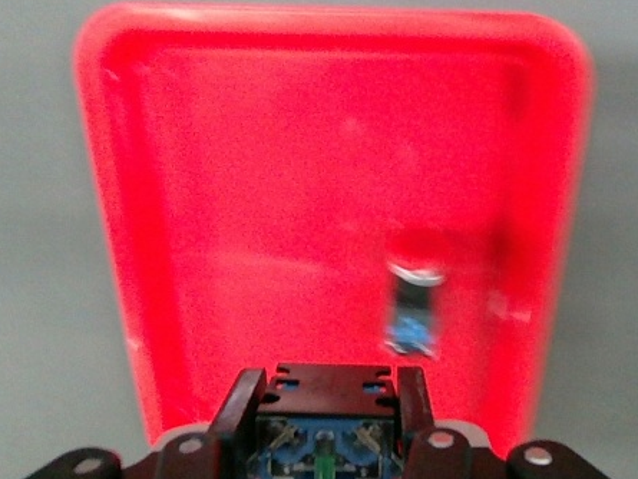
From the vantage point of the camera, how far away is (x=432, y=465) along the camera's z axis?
0.352ft

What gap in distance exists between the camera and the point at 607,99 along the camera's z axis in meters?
0.292

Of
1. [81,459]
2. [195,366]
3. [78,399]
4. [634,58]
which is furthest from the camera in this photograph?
[78,399]

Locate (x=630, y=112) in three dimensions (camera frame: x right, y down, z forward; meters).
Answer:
(0.174, -0.071, 0.293)

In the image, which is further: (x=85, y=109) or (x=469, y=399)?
(x=469, y=399)

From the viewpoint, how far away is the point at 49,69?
0.327 meters

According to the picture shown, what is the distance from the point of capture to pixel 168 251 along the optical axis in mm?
374

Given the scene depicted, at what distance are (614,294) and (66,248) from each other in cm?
36.1

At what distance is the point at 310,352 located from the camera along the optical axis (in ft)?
1.306

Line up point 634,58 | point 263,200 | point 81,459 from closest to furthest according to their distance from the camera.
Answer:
point 81,459 → point 634,58 → point 263,200

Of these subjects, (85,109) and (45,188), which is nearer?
(85,109)

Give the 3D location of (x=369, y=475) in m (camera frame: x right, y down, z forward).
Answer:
(0.012, 0.057, 0.136)

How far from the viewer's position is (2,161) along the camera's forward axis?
35.9cm

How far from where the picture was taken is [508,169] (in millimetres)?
318

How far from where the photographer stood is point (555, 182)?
11.64 inches

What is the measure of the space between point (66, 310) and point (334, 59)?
25.9 cm

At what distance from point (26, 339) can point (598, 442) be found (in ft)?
1.402

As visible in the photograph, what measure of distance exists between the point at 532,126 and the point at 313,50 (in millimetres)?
129

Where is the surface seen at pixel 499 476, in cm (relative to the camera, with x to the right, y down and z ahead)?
(3.7, 4.8, 11.1)

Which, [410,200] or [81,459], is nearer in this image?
[81,459]

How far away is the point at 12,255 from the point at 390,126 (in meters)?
0.269

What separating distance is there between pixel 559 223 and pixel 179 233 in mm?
234

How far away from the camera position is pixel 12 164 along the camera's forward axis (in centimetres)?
35.9
